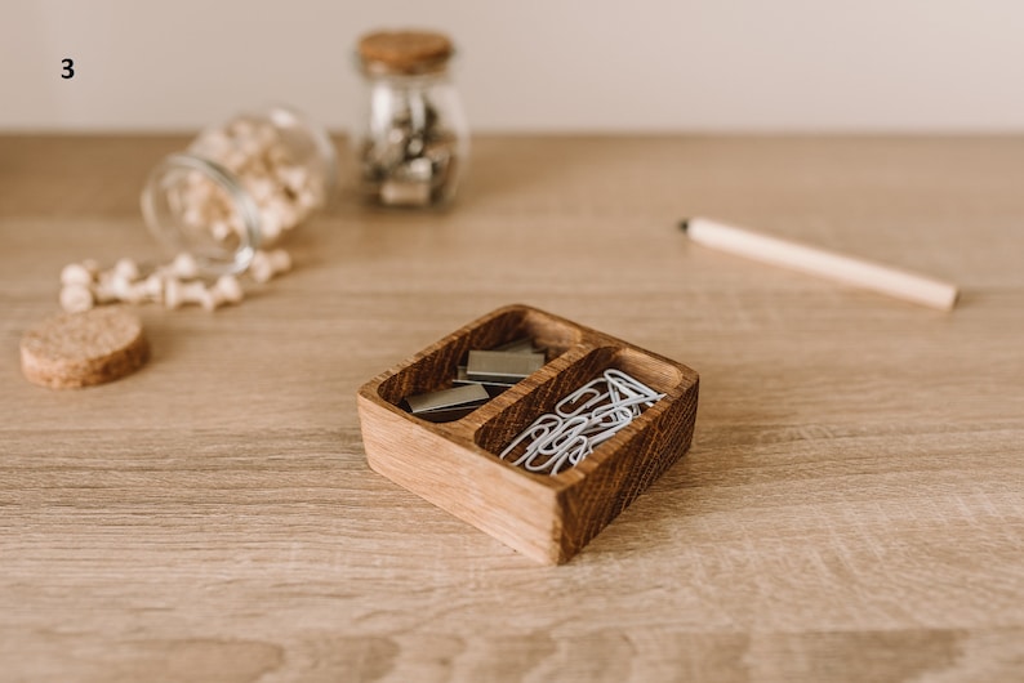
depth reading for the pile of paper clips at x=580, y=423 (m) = 0.59
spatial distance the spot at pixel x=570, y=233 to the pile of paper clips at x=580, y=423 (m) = 0.21
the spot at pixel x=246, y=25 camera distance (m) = 0.91
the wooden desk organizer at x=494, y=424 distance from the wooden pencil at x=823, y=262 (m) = 0.24
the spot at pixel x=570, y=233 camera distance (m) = 0.78
